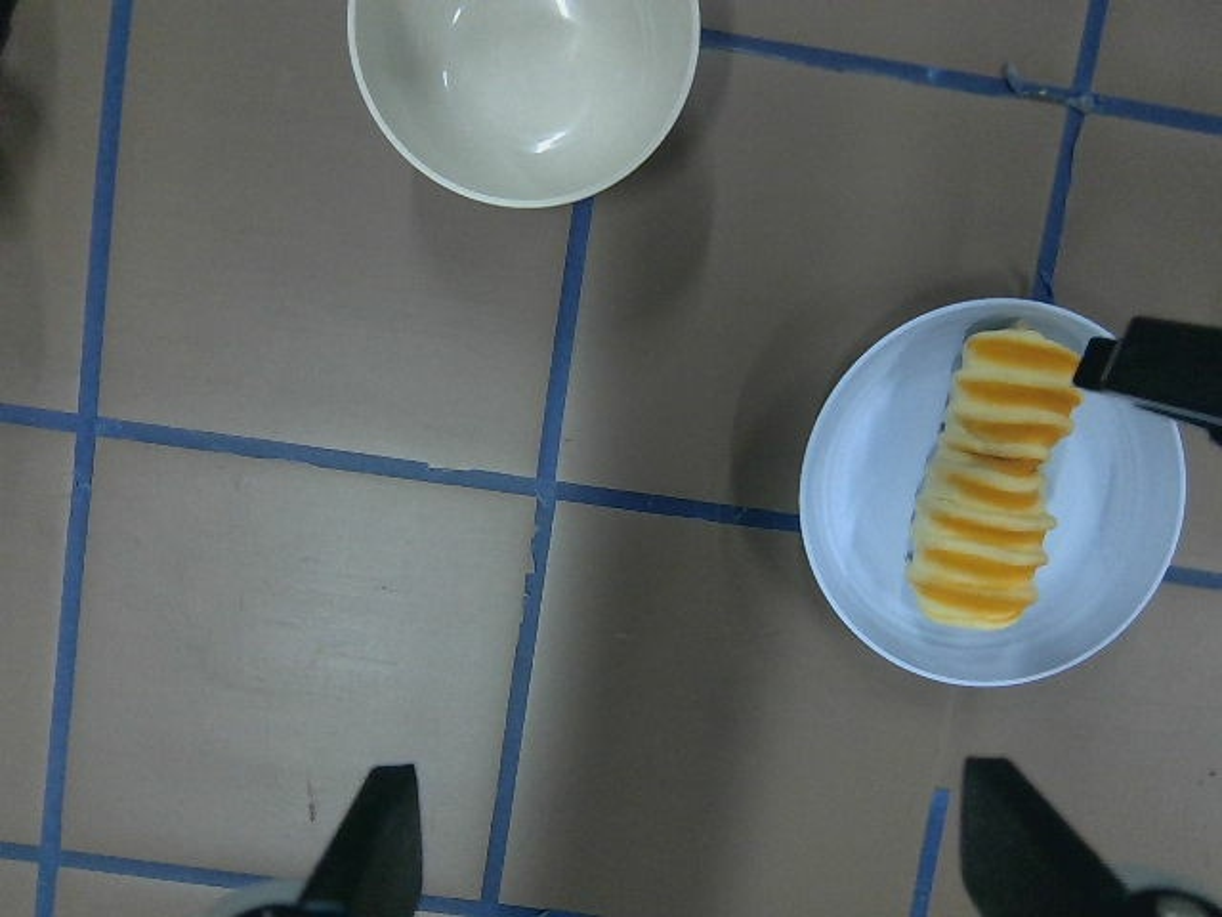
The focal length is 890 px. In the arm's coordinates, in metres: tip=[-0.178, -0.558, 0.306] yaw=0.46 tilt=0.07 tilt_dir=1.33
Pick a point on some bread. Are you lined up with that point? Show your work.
Bread: pixel (982, 520)
Spot straight below the gripper: (618, 533)
Error right in the image ≈ 0.177 m
Error up in the image ≈ 0.008 m
Image right, in the arm's axes = (cos(yaw), sin(yaw)) = (cos(0.46), sin(0.46)) = (0.896, 0.444)
Image up, in the arm's axes = (-sin(yaw), cos(yaw)) = (-0.444, 0.896)
Move = error right * image right + error up * image up = 0.177 * (0.896, 0.444) + 0.008 * (-0.444, 0.896) = (0.155, 0.086) m
New position = tip + move = (-0.178, -0.558) + (0.155, 0.086) = (-0.023, -0.472) m
Distance to move = sqrt(0.155^2 + 0.086^2) = 0.177 m
Lined up (within 0.02 m)? 0.177 >= 0.02, so no
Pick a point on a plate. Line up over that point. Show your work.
Plate: pixel (1117, 486)
Spot straight below the gripper: (618, 533)
Error right in the image ≈ 0.268 m
Error up in the image ≈ 0.019 m
Image right, in the arm's axes = (cos(yaw), sin(yaw)) = (cos(0.46), sin(0.46)) = (0.896, 0.444)
Image up, in the arm's axes = (-sin(yaw), cos(yaw)) = (-0.444, 0.896)
Move = error right * image right + error up * image up = 0.268 * (0.896, 0.444) + 0.019 * (-0.444, 0.896) = (0.232, 0.136) m
New position = tip + move = (-0.178, -0.558) + (0.232, 0.136) = (0.054, -0.422) m
Distance to move = sqrt(0.232^2 + 0.136^2) = 0.269 m
Lined up already (within 0.02 m)? 0.269 >= 0.02, so no
